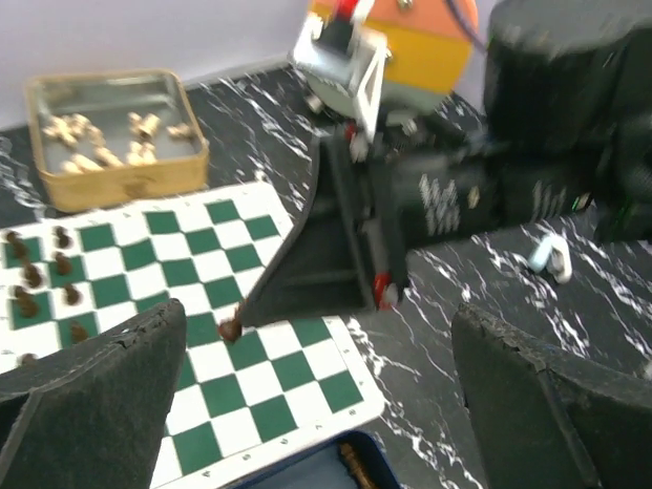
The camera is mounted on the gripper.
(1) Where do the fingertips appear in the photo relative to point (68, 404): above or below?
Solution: above
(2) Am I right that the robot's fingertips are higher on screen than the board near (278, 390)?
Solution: yes
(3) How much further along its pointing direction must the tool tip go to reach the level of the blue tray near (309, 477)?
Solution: around 1.0 inches
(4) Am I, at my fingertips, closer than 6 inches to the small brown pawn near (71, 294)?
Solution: no
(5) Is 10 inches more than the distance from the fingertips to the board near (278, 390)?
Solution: no
